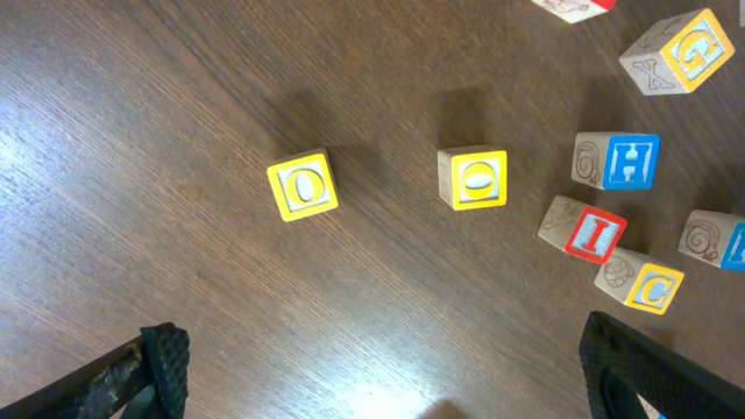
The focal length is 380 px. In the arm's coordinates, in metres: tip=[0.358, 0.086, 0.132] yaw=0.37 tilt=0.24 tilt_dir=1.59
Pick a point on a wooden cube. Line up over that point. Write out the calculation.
Wooden cube: at (683, 48)
Where the gripper would land: (351, 212)
Gap right in the image ~ 0.171 m
Gap up in the image ~ 0.095 m
Image right, in the arm's axes = (cos(yaw), sin(yaw)) = (cos(0.37), sin(0.37)) = (0.932, 0.362)
Image up, in the arm's axes = (-sin(yaw), cos(yaw)) = (-0.362, 0.932)
Move = gap right * image right + gap up * image up = 0.171 * (0.932, 0.362) + 0.095 * (-0.362, 0.932) = (0.125, 0.150) m
Goal = tip + move = (0.358, 0.086) + (0.125, 0.150) = (0.483, 0.236) m
Length of the move = sqrt(0.125**2 + 0.150**2) = 0.195 m
Already lined up (within 0.02 m)? 0.195 >= 0.02, so no
